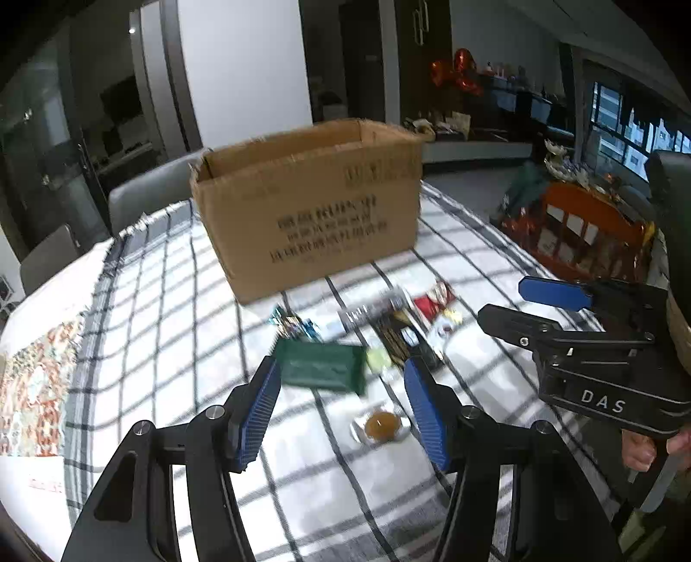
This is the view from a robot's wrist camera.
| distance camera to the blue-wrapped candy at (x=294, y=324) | 26 cm |
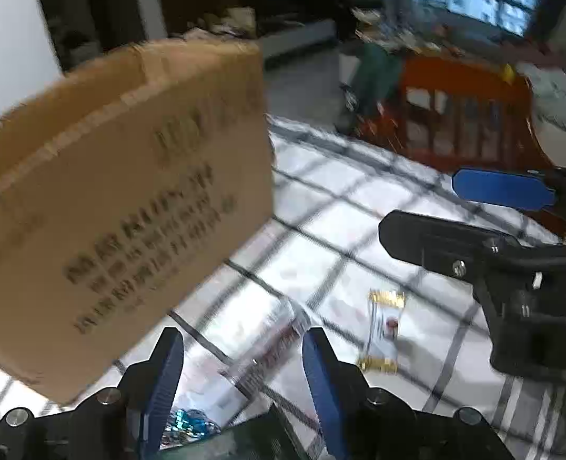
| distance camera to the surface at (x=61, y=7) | 212 cm |
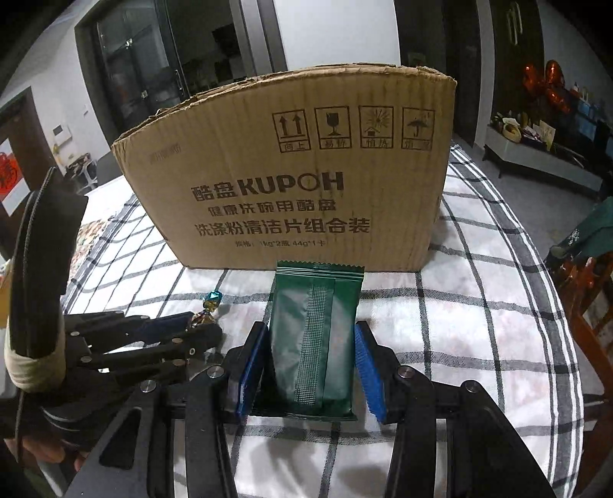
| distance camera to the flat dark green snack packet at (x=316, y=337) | 11 cm |
